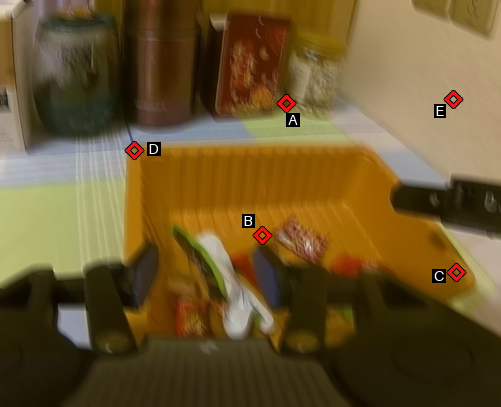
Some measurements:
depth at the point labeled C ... 9 in
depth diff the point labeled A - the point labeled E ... 5 in
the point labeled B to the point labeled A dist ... 13 in
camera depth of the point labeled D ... 11 in
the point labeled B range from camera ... 12 in
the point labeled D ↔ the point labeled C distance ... 12 in
